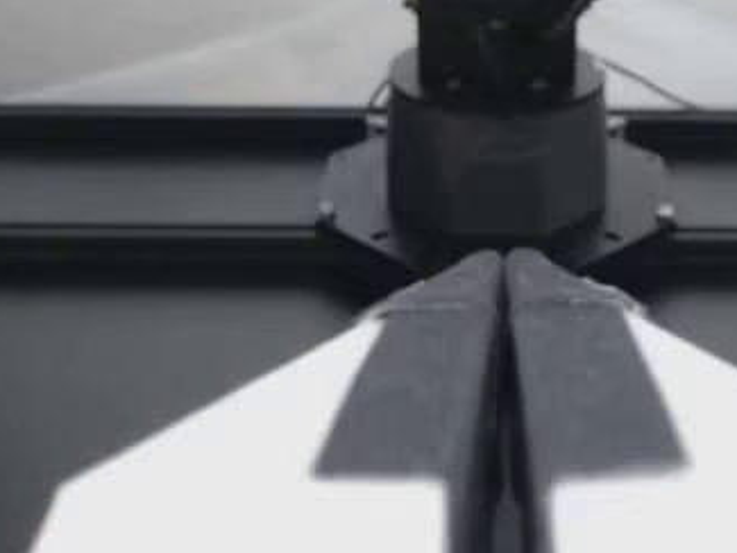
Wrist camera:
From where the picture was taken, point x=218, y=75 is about 40 in away.
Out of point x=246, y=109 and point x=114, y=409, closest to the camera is point x=114, y=409.
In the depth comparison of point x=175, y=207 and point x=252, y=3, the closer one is point x=175, y=207.
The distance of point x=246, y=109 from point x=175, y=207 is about 5 in.
